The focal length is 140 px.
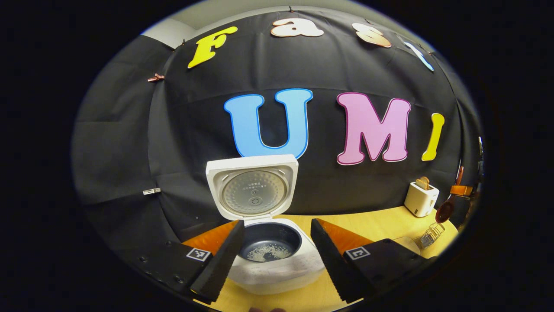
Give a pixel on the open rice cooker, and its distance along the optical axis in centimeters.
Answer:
(270, 255), 35.1 centimeters

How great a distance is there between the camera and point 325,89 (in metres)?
0.404

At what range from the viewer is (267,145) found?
20.26 inches

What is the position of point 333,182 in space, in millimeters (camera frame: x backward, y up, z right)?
(-528, -108, 238)

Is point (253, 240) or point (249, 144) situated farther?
point (249, 144)

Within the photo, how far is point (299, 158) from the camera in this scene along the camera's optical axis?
0.511m

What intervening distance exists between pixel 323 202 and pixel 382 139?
39.7 cm

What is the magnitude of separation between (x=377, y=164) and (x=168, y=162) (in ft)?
3.224

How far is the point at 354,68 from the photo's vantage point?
0.349 metres

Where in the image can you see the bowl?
(409, 244)

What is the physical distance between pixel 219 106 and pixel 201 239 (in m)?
0.545

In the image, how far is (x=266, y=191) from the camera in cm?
39.6

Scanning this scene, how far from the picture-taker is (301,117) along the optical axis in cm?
45.4

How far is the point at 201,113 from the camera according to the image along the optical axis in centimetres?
51.9

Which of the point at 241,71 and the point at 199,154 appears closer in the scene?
the point at 241,71

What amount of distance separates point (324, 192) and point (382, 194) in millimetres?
321

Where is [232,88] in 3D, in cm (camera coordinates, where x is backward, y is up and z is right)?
(-46.3, 31.9, -17.1)

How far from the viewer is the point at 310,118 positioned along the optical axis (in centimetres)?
45.1

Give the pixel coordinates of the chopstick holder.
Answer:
(431, 235)

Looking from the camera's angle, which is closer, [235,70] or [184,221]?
[235,70]
